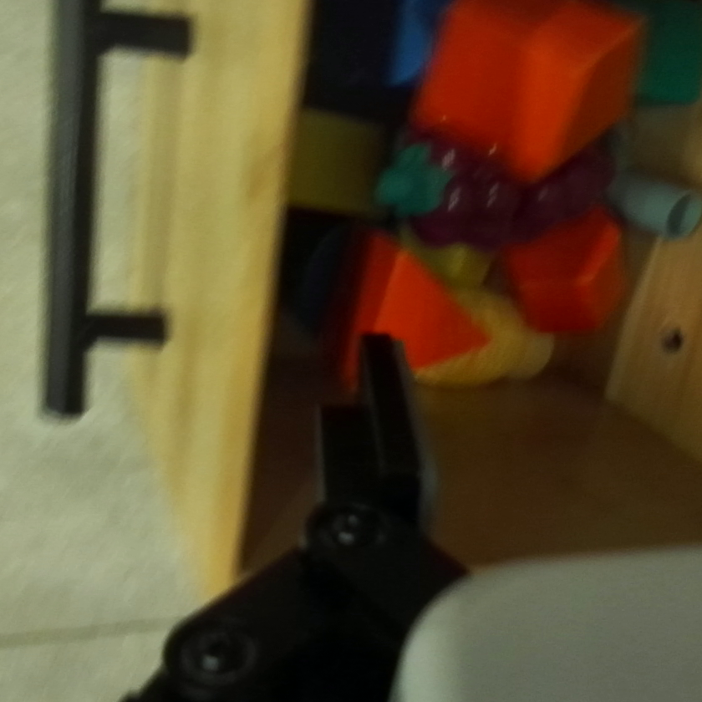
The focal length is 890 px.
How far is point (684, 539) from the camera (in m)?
0.242
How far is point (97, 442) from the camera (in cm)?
33.3
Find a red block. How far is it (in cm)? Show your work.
Position in the image: (563, 268)
Edge pixels: (519, 303), (621, 256)
Apparent size = √((621 - 519)² + (303 - 256)²) = 112 px
Physical size ≈ 3.5 cm
Distance from the camera = focal length · physical size / apparent size = 890 · 3.5 / 112 = 27.8 cm
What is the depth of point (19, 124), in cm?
28.3
